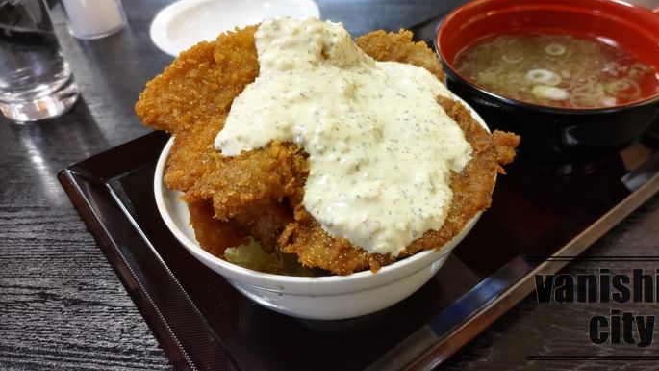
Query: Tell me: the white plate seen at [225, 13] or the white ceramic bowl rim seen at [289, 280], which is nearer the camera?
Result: the white ceramic bowl rim
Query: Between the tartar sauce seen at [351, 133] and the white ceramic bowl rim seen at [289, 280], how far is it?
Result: ~7.1 cm
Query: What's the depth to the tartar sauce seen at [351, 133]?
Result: ~32.6 cm
